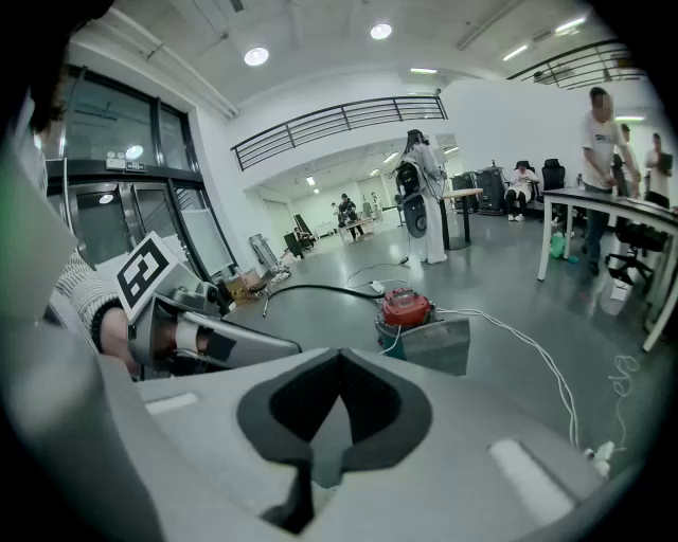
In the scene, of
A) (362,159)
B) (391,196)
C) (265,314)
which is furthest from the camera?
(391,196)

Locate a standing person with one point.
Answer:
[605,139]

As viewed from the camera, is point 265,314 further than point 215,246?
No

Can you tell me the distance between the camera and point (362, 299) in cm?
162.0

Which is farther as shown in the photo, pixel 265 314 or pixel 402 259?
pixel 402 259

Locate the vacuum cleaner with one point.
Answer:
[405, 308]

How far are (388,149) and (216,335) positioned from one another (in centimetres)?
572.5

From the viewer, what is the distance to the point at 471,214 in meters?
3.21

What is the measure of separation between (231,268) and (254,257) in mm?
570

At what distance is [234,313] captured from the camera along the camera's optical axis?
2250 millimetres

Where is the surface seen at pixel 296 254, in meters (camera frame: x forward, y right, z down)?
(4.797, -1.381, -0.477)

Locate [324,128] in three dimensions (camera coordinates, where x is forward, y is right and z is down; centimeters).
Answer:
(332.1, -42.2, -364.8)

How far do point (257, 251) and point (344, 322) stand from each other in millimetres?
3011

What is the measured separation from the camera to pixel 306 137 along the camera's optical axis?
3.36 metres

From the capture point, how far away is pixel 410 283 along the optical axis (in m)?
1.59

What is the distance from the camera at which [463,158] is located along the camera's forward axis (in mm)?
3087

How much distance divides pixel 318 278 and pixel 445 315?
189.2 centimetres

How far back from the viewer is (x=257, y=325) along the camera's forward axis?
1741 mm

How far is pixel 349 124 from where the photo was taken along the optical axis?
10.815 ft
